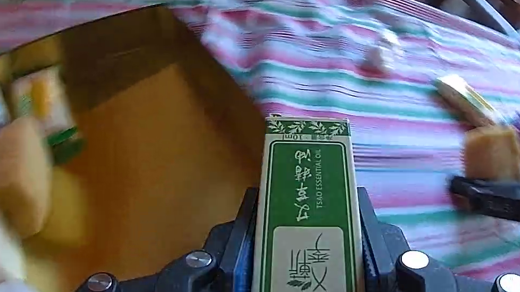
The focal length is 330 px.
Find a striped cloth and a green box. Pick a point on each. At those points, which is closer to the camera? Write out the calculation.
Striped cloth: at (295, 44), depth ≈ 40.5 cm
Green box: at (307, 268), depth ≈ 7.9 cm
Compare the depths: 7.9 < 40.5
Closer: green box
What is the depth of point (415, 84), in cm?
41.4
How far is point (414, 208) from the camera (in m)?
0.27
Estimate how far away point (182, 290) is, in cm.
6.2
